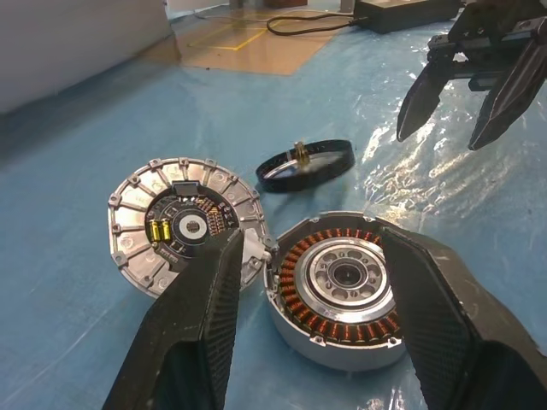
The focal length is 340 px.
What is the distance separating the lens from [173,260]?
0.183 metres

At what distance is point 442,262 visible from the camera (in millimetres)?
73

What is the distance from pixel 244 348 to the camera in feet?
0.651

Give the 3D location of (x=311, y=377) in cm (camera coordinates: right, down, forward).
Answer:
(1.9, 9.2, 18.3)

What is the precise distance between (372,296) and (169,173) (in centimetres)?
13.8

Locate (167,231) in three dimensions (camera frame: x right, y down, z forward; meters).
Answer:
(-0.061, 0.012, 0.187)

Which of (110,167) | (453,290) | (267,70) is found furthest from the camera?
(267,70)

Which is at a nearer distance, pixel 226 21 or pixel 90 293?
pixel 90 293

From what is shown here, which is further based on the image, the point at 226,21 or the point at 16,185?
the point at 226,21

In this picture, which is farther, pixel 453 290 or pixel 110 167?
pixel 110 167

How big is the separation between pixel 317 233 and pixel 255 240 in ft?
0.138

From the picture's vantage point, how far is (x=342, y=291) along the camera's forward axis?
0.187 metres

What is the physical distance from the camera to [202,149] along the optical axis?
0.380 meters

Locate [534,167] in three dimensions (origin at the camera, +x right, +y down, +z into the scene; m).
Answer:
(0.242, -0.040, 0.310)

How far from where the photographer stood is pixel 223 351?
0.075m

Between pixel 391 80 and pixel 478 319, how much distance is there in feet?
1.612

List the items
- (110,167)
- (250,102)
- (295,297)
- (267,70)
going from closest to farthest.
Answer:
1. (295,297)
2. (110,167)
3. (250,102)
4. (267,70)

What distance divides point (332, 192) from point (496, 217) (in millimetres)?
133

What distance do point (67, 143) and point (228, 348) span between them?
447mm

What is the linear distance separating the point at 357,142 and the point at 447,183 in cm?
10.3

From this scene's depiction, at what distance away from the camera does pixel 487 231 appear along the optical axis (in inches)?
10.09

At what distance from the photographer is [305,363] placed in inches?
7.39

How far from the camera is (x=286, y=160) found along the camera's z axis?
0.969 ft
